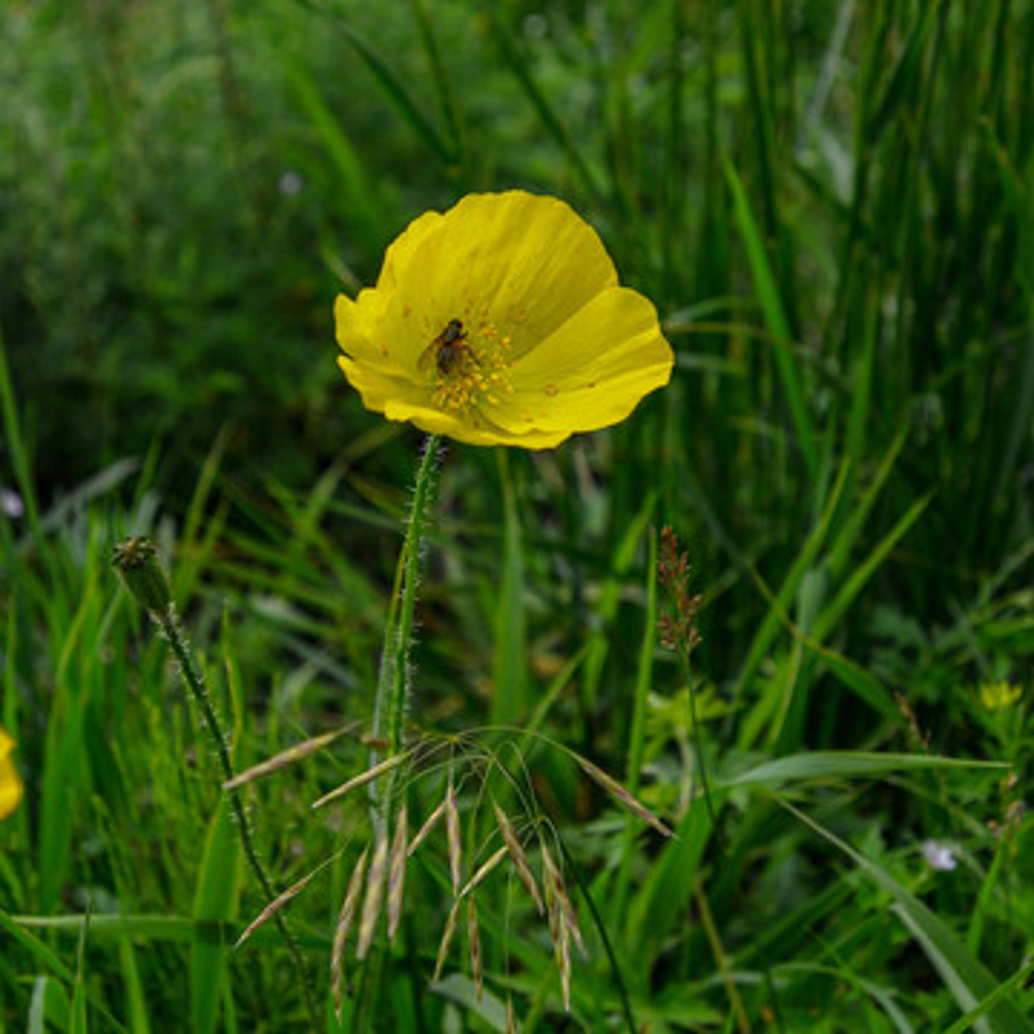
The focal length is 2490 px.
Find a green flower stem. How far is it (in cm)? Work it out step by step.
Pixel: (403, 633)
Opposite edges: (377, 834), (432, 435)
Span in pixels = sqrt((432 - 377)^2 + (834 - 435)^2) = 403 px
Physical span ≈ 5.0 cm
Distance from the camera = focal length * physical span / span in pixels = 2490 * 5.0 / 403 = 30.9 cm
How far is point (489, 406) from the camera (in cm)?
31.5
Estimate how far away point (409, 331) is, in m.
0.31
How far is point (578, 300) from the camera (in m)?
0.32
